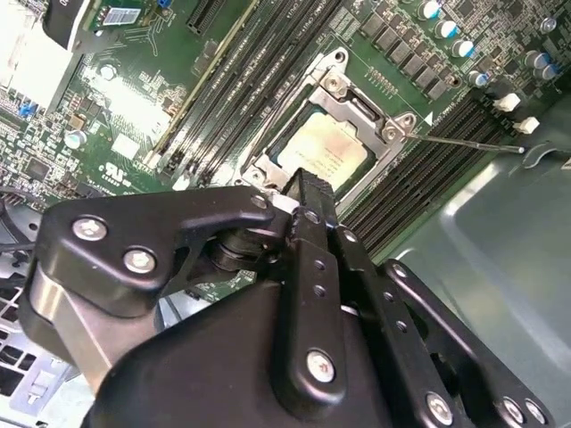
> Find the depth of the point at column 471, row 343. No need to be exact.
That's 10 centimetres.
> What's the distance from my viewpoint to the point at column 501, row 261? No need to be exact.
It's 19 centimetres away.
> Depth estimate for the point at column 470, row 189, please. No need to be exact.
It's 23 centimetres away.
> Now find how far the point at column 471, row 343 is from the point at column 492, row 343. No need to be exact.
Straight line: 9 centimetres.
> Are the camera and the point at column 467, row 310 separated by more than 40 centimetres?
No.
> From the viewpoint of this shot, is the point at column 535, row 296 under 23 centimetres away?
Yes.
